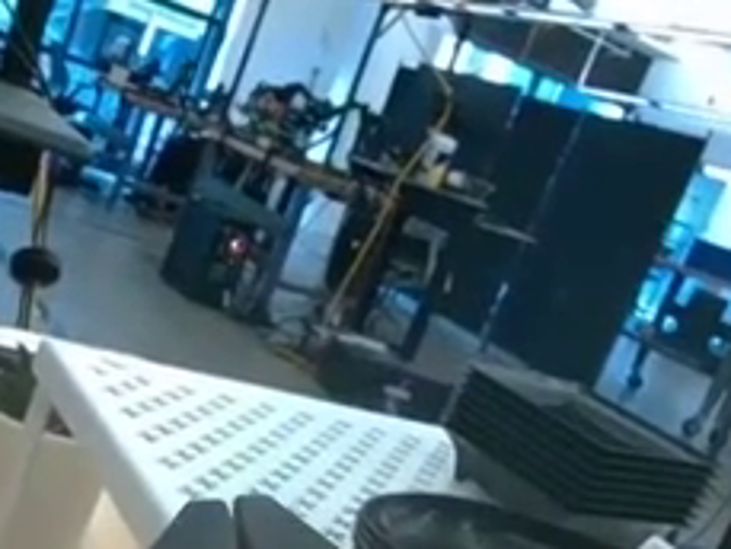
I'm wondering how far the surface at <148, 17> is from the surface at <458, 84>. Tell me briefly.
Just about 1.39 meters.
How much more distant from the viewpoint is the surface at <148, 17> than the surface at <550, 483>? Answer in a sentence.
That's about 4.36 meters.
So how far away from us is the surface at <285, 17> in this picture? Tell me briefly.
Looks like 4.88 meters.
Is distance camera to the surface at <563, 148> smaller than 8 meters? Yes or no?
Yes
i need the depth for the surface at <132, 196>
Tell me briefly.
4.76 meters, roughly.
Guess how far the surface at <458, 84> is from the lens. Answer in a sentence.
The camera is 4.64 meters from the surface at <458, 84>.
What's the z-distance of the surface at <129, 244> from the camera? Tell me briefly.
Roughly 4.82 meters from the viewpoint.
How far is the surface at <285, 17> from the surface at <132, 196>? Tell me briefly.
Estimated: 1.07 meters.
